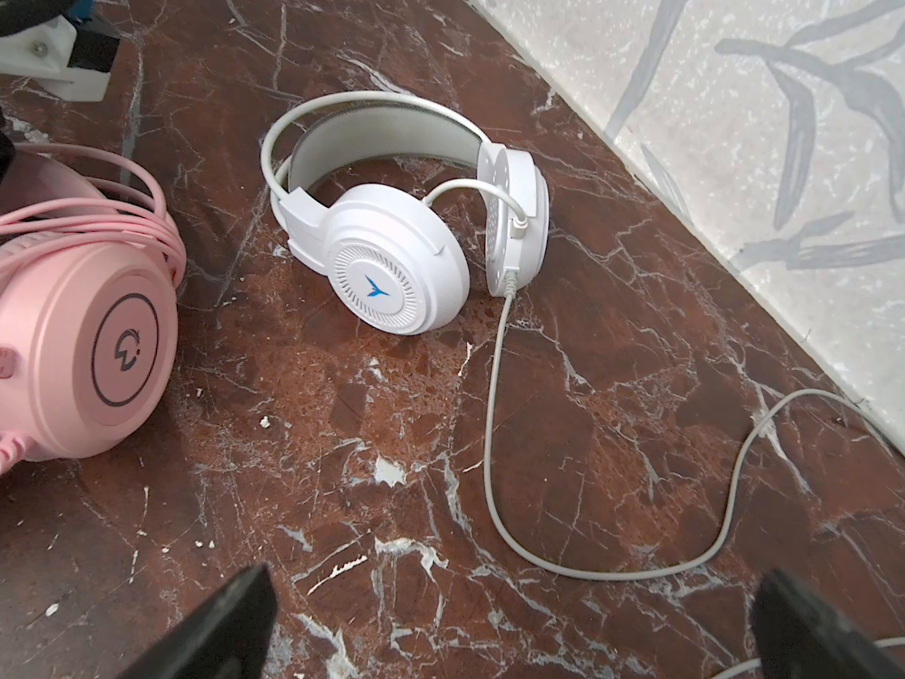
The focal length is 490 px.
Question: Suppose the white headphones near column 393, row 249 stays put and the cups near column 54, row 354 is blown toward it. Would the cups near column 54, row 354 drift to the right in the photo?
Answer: yes

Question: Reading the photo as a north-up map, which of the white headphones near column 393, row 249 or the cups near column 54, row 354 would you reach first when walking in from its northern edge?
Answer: the white headphones

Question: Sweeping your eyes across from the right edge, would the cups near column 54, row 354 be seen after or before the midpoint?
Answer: after

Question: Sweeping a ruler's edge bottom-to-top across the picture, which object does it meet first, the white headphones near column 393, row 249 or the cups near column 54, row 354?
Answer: the cups

